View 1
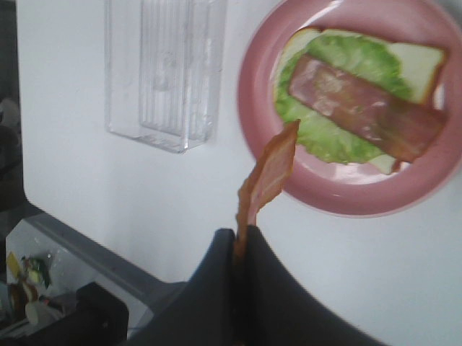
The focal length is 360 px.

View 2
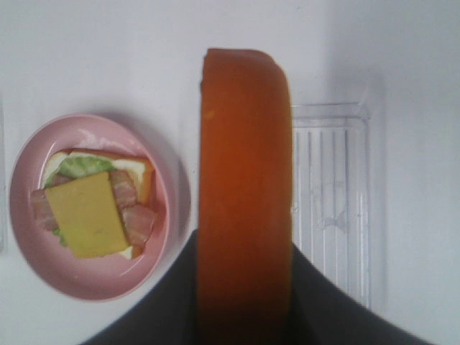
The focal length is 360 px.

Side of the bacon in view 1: right.
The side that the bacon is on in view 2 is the left.
